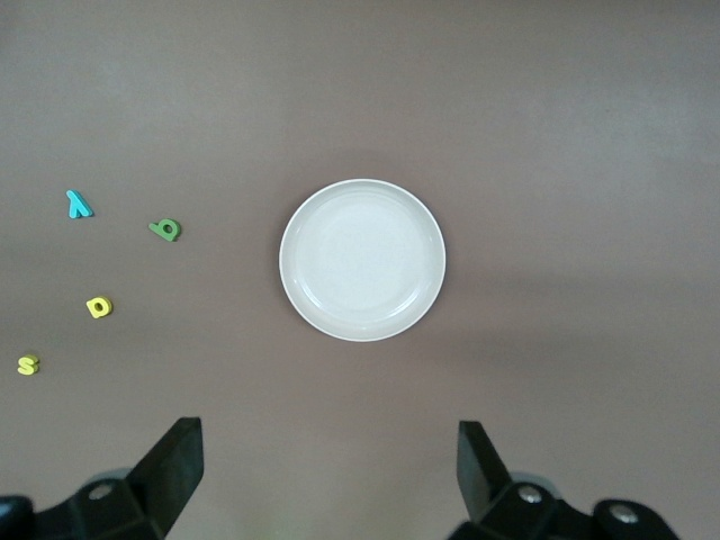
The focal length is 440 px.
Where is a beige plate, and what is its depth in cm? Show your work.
Position in the image: (362, 261)
Opposite edges: (279, 260), (446, 260)
Apparent size = 446 - 279 = 167 px
Physical size ≈ 19.9 cm
Depth = focal length · physical size / apparent size = 440 · 19.9 / 167 = 52.4 cm
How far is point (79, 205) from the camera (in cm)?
51.8
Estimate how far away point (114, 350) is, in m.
0.57
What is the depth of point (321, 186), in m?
0.52
